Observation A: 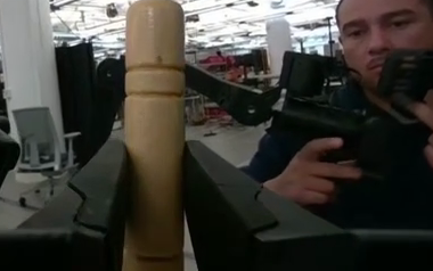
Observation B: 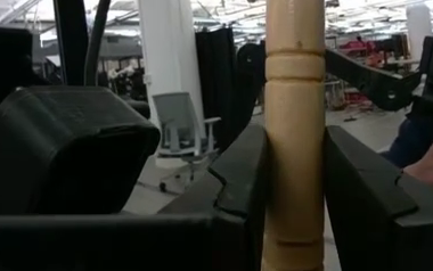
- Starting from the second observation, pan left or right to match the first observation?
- right
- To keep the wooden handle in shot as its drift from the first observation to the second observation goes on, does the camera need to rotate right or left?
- right
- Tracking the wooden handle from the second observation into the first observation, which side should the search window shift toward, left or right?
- left
